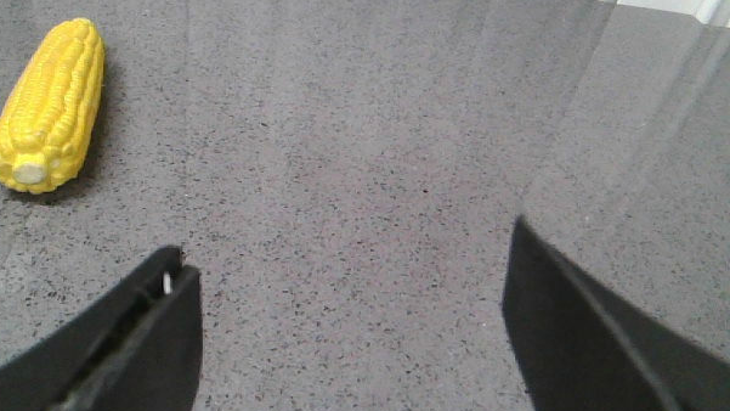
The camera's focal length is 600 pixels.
Is the yellow corn sitting left or right of the fingertips? Answer in a sentence. Answer: Pretty sure it's left.
Robot, how far forward along the gripper's axis is the yellow corn from your fingertips? Tell me briefly. Answer: Roughly 20.0 cm ahead of the tips.
